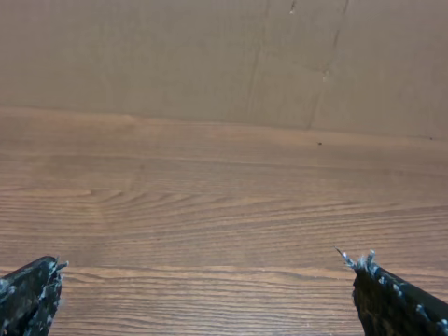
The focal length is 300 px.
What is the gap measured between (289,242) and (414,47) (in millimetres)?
508

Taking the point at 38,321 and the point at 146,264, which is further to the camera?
the point at 146,264

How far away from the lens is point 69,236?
31.3 centimetres

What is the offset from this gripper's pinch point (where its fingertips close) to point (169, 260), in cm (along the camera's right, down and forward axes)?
(-5.1, 6.1, 21.2)

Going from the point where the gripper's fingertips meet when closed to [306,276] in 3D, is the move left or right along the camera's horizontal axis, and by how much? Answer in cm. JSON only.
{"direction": "right", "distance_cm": 9.0}

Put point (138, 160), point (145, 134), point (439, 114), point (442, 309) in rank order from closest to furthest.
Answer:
point (442, 309), point (138, 160), point (145, 134), point (439, 114)

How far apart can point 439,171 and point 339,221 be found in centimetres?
30.5

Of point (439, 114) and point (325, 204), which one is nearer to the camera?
point (325, 204)

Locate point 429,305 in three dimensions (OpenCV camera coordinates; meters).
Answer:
(0.045, 0.030, 0.068)

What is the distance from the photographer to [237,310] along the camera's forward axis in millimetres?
272

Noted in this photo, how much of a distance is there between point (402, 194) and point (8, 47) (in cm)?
70.3

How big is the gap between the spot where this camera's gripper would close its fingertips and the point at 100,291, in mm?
215

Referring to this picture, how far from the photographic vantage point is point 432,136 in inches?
28.38

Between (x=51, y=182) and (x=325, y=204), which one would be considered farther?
(x=325, y=204)

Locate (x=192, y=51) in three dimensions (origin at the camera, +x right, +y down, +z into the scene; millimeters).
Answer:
(-58, -215, 554)

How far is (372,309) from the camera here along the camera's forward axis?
8.8 centimetres

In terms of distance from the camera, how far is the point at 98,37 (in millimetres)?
519

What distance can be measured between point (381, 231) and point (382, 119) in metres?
0.370

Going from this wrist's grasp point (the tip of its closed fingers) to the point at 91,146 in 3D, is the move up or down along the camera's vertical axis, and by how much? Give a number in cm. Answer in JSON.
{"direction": "up", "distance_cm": 6.9}

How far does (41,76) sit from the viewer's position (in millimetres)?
537

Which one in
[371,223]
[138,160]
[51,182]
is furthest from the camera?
[138,160]

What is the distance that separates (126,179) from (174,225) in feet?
0.361

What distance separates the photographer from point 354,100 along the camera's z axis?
25.55 inches

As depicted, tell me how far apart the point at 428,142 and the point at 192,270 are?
2.132 ft

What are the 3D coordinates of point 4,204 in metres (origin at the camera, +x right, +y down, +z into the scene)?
(-0.254, 0.043, 0.338)

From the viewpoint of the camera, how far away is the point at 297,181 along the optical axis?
0.474 meters

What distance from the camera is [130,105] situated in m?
0.588
